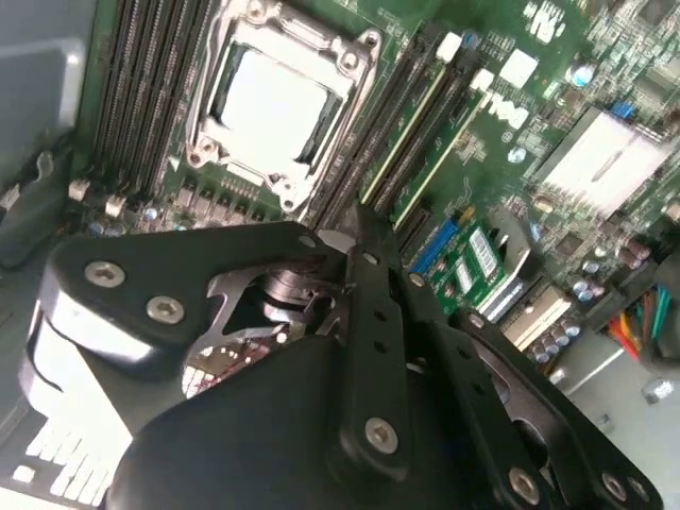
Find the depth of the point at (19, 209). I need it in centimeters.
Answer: 21.0 cm
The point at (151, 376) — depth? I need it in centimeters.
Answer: 7.2 cm
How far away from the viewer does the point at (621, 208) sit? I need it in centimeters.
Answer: 22.9 cm
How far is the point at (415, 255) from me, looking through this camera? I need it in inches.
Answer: 10.0 in
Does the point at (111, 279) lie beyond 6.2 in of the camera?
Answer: no
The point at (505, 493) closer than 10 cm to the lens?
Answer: yes
